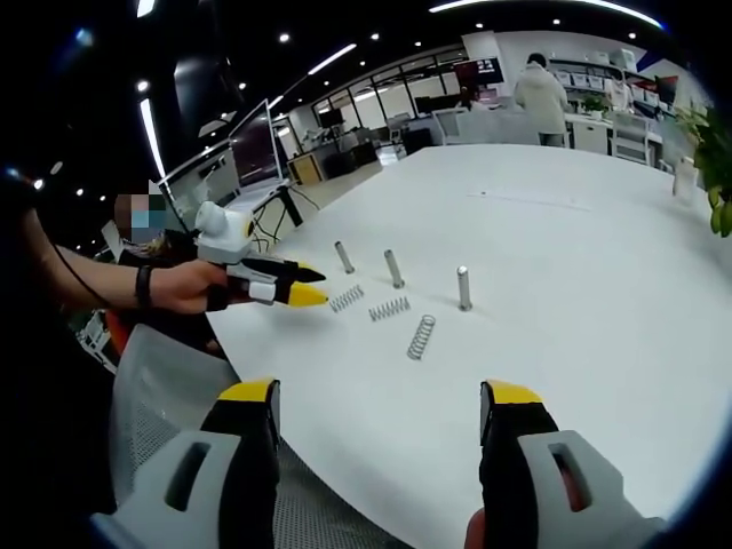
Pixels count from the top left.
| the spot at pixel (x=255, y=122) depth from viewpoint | 0.510 m. |
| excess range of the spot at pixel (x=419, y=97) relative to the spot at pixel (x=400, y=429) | 3.950 m. |
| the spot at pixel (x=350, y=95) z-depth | 4.617 m. |
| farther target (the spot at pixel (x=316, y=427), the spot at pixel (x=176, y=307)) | The spot at pixel (x=176, y=307). |
